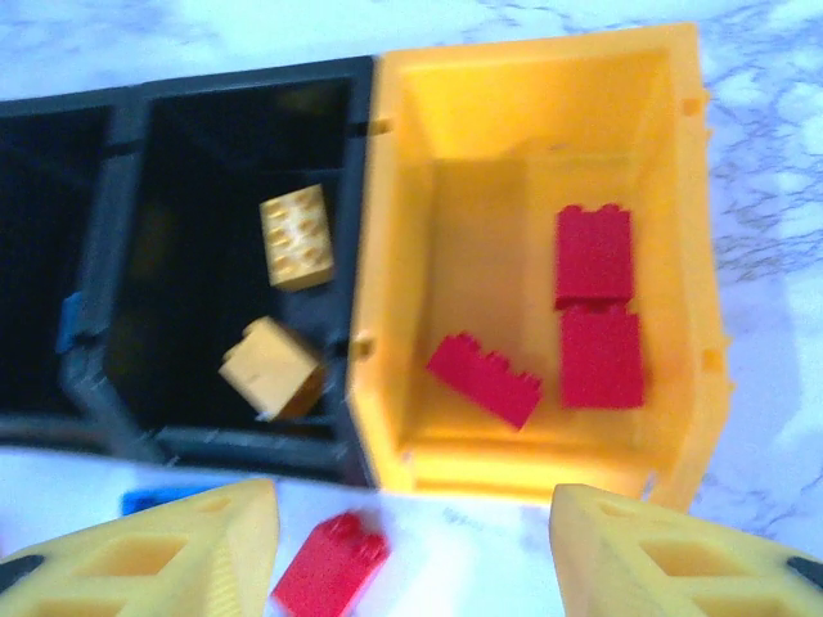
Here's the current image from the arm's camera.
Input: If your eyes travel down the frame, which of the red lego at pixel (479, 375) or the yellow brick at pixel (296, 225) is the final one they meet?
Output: the red lego
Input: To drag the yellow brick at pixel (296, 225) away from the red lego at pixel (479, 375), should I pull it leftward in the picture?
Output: yes
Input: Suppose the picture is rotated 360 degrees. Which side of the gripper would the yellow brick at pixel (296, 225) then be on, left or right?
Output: left
